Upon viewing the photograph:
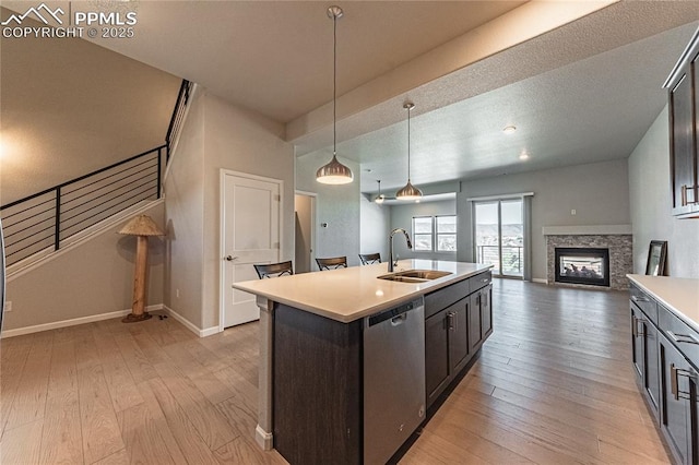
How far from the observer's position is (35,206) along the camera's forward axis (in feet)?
14.5

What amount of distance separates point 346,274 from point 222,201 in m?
2.10

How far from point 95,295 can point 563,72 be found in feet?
21.8

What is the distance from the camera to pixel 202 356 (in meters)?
2.84

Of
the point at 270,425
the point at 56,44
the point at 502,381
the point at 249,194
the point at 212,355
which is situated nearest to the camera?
the point at 270,425

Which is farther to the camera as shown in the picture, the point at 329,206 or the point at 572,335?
the point at 329,206

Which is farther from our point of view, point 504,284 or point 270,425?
point 504,284

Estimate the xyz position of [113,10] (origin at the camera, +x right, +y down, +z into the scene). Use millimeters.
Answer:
(-1881, -1768, 2191)

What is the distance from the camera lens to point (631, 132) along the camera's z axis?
15.1 feet

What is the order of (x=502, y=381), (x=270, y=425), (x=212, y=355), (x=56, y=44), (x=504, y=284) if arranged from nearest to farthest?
(x=270, y=425), (x=502, y=381), (x=212, y=355), (x=56, y=44), (x=504, y=284)

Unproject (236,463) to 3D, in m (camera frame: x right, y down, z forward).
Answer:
(-0.62, 1.27, 1.51)

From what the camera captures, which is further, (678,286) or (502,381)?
(502,381)

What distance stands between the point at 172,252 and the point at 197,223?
123 centimetres

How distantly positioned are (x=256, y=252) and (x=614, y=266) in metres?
7.59

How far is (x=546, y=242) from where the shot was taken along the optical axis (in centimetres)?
705

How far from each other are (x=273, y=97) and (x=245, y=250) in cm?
205

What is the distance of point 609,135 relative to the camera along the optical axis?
188 inches

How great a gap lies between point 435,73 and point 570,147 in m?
4.60

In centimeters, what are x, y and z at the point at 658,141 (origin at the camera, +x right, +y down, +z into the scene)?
(451, -133, 403)

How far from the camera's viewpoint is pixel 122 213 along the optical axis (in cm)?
447

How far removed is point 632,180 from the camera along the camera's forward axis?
5754mm

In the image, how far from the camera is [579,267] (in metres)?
6.57

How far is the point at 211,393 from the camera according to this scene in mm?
2170
